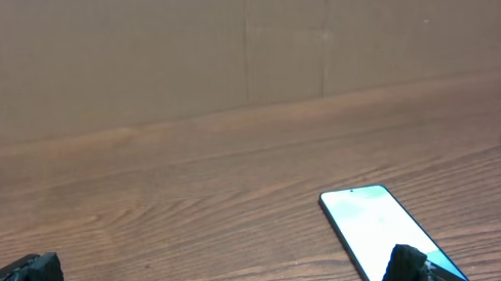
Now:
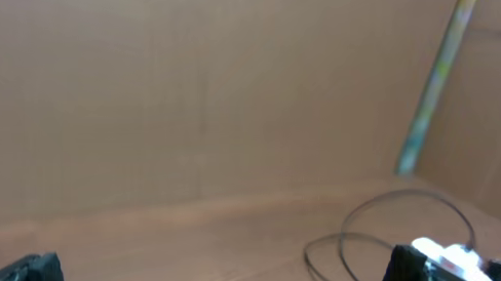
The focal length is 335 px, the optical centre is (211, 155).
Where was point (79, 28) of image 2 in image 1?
out of view
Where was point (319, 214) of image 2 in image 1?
out of view
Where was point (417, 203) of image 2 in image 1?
out of view
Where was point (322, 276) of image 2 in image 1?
out of view
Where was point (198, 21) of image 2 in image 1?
out of view
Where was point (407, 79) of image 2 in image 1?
out of view
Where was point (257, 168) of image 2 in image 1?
[402, 50]
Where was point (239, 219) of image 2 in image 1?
[385, 112]
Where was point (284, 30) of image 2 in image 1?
out of view
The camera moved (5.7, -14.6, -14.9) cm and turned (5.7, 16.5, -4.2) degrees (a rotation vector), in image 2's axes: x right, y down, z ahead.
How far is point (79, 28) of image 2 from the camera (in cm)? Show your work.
Match in image 1: out of view, so can't triangulate
Depth ≈ 59.2 cm
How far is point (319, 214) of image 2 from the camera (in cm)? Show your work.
Match in image 1: out of view, so can't triangulate
Depth ≈ 81.4 cm
